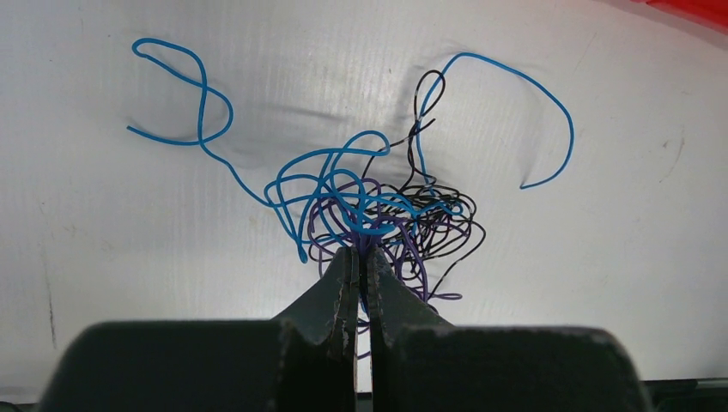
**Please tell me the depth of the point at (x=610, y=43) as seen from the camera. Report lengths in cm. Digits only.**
22.7

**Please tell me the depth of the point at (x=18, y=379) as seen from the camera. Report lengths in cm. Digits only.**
22.3

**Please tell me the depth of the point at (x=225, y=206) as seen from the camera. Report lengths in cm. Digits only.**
21.1

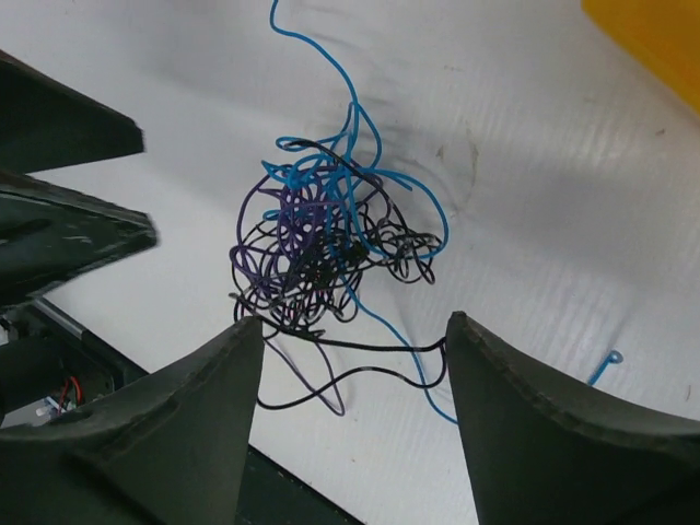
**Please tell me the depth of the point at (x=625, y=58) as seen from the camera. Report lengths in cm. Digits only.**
17.2

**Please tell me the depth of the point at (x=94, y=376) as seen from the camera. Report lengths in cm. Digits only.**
43.8

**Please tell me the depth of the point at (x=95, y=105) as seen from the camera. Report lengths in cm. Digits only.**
21.4

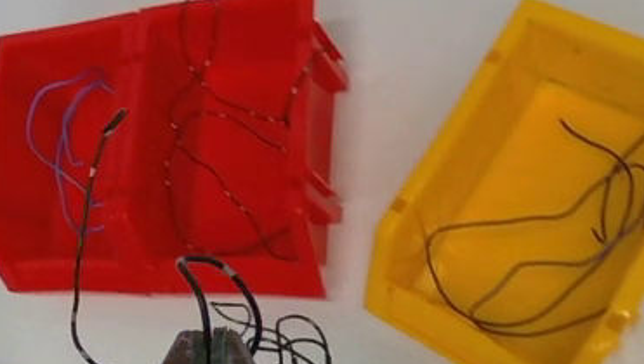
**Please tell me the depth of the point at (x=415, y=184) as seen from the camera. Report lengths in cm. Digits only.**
39.2

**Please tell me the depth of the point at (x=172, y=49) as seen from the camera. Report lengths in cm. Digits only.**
50.0

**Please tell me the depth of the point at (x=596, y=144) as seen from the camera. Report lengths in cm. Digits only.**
44.0

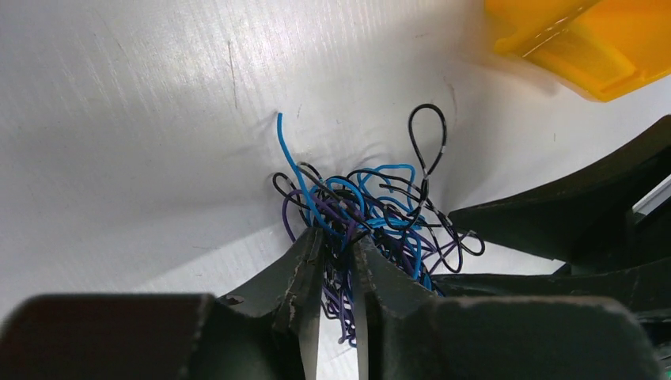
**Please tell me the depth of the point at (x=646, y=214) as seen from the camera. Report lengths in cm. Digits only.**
16.5

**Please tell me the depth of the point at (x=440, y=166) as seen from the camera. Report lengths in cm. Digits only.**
20.5

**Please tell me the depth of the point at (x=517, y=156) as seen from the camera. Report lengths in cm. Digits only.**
24.4

